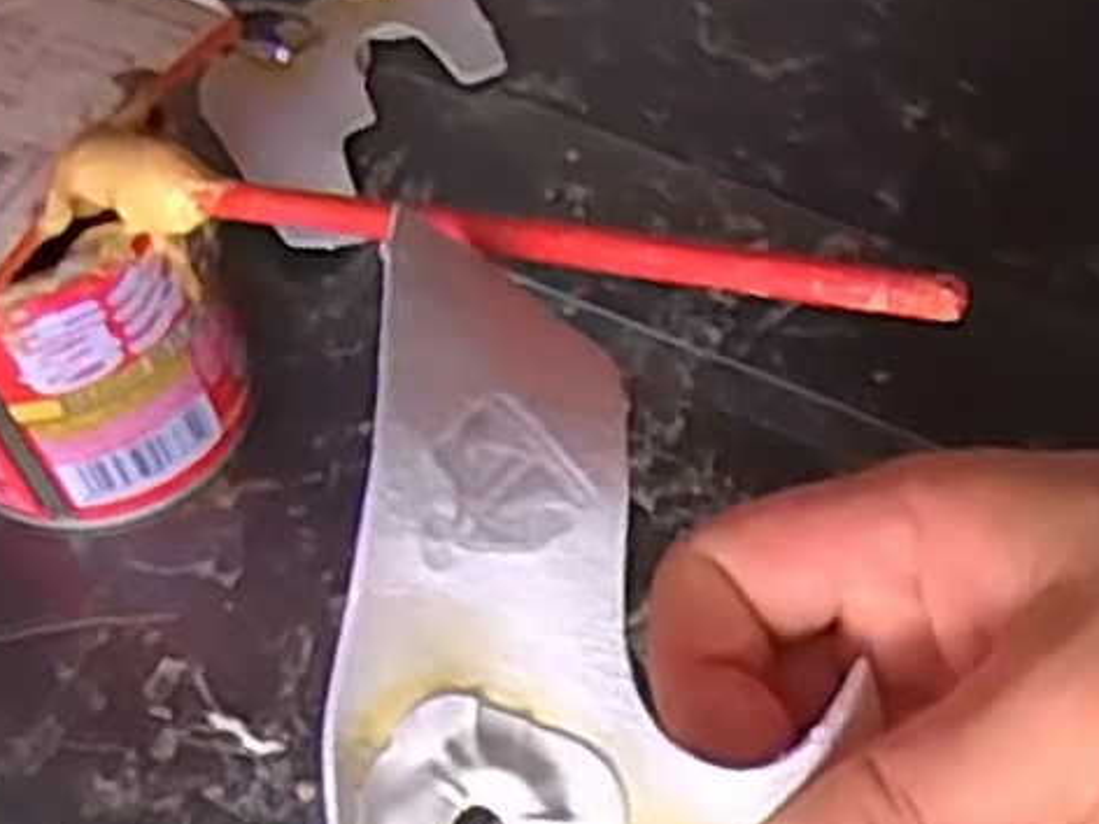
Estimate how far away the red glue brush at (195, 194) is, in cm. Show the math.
Edge pixels: (54, 182), (960, 281)
Actual size across the view ~ 13.3 cm
Size in pixels = sqrt((960 - 54)**2 + (281 - 182)**2) = 911 px
Focal length ~ 1680 px
Distance = focal length * actual size / size in pixels = 1680 * 13.3 / 911 = 24.5 cm
